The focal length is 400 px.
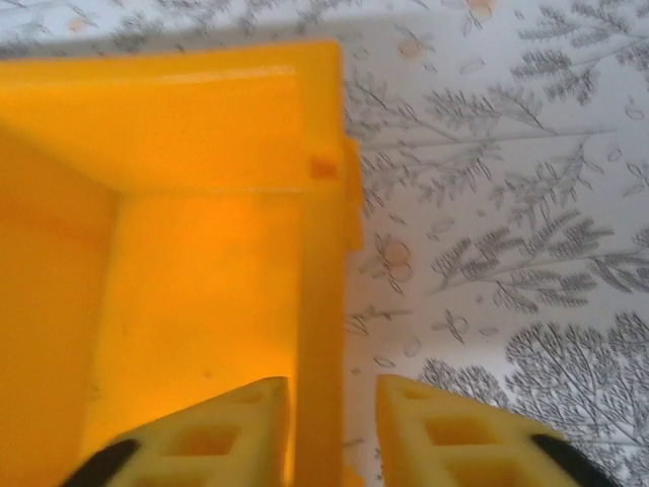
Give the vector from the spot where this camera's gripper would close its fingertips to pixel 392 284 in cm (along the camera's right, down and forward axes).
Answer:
(2.5, -1.9, 6.5)

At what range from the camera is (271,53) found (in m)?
0.097

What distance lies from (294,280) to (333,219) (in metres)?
0.076

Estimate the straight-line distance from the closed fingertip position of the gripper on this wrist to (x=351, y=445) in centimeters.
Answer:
6.6

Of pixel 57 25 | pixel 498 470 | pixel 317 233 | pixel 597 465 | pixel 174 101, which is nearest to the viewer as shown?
pixel 498 470

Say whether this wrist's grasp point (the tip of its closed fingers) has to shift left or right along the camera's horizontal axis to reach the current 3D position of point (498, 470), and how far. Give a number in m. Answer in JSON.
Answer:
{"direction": "right", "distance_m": 0.024}

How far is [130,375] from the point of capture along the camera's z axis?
0.507 ft

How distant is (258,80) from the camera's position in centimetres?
9.8

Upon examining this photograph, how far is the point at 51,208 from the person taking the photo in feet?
0.446

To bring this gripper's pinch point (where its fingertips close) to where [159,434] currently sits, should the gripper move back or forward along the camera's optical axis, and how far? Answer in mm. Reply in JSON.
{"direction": "back", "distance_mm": 28}

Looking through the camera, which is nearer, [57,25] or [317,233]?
[317,233]

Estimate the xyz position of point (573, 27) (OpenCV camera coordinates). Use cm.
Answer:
(11.0, -9.6, 17.5)

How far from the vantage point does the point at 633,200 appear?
0.507 ft

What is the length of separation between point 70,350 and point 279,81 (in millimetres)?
124

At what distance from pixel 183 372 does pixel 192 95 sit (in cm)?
10.5

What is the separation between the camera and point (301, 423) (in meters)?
0.076

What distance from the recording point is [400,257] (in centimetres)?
16.1

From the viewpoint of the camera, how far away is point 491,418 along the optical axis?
68 millimetres

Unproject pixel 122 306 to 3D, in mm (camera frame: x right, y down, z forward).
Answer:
(-84, 26, 161)

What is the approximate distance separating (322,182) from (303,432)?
2.02 inches

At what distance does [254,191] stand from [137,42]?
11.3 cm

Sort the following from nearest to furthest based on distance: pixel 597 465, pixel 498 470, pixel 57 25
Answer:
pixel 498 470
pixel 597 465
pixel 57 25

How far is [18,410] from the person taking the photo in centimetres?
12.6

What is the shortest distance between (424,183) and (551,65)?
7.8 cm

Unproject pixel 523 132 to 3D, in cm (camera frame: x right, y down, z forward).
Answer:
(8.3, -4.7, 16.7)

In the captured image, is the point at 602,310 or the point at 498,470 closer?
the point at 498,470

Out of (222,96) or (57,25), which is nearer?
(222,96)
